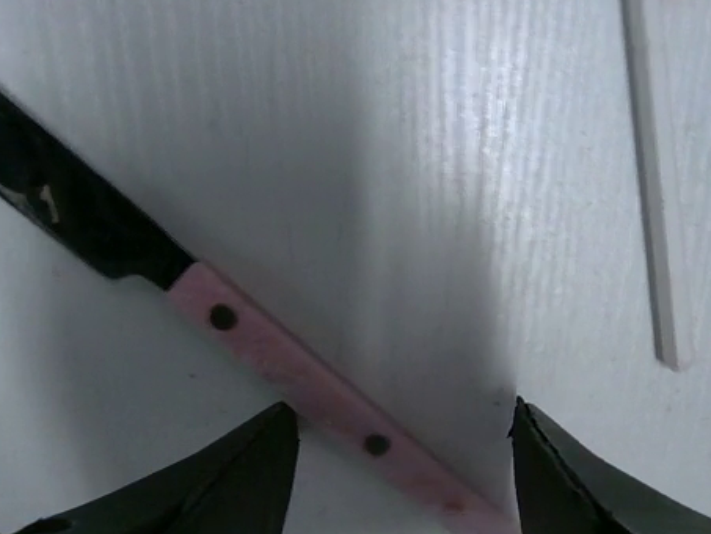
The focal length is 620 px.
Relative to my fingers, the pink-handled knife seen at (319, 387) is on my left.
